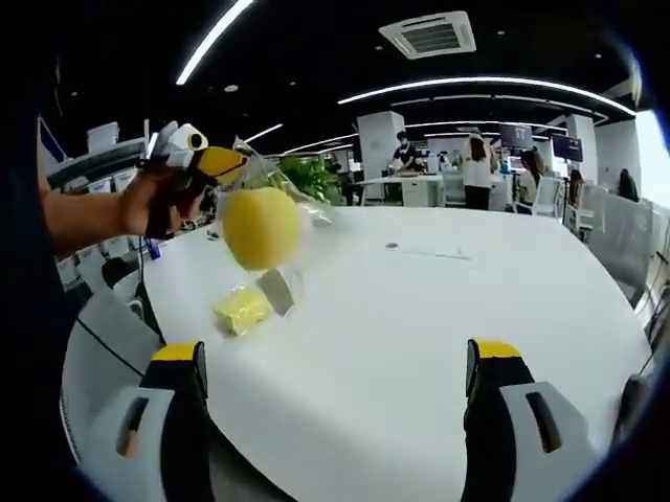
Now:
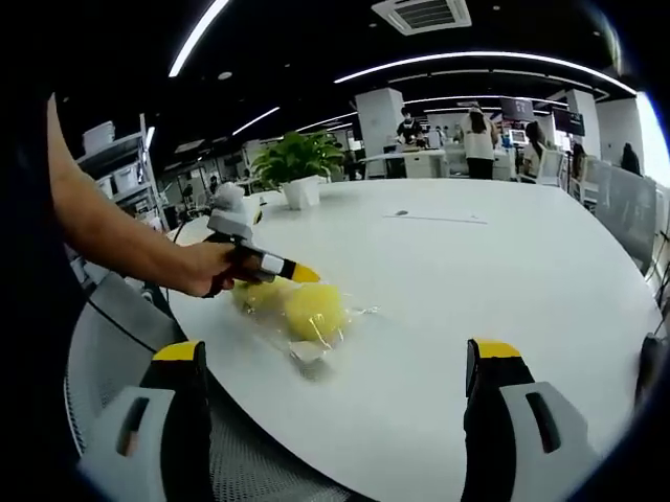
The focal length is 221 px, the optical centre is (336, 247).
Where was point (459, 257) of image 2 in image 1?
[443, 294]
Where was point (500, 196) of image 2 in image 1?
[496, 228]
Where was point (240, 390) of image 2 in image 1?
[223, 410]
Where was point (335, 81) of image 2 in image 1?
[339, 101]
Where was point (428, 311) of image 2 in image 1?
[406, 348]
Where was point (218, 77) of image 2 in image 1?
[224, 90]
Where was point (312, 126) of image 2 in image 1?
[314, 144]
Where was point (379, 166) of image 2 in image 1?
[376, 190]
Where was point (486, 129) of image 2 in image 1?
[485, 156]
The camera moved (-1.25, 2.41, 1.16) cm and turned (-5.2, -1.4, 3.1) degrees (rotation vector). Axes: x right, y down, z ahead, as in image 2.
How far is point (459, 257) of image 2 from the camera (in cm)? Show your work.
In image 1: (443, 294)
Lens distortion: too large to triangulate
Depth ≈ 35.6 cm
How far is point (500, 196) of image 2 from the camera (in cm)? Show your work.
In image 1: (496, 228)
Lens distortion: too large to triangulate
Depth ≈ 61.2 cm
